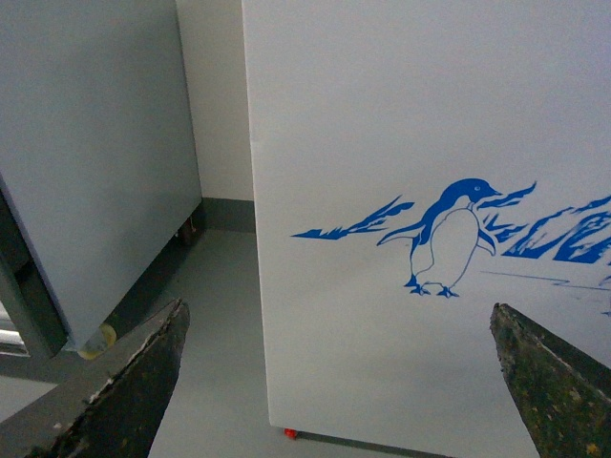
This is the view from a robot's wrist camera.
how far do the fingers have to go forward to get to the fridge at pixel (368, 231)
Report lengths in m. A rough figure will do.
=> 0.21 m.
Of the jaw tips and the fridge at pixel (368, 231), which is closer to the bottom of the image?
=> The jaw tips.
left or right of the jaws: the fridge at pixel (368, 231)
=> Right.
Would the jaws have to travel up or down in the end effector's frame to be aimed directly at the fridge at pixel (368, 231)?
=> Down.
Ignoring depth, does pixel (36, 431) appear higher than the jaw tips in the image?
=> No.
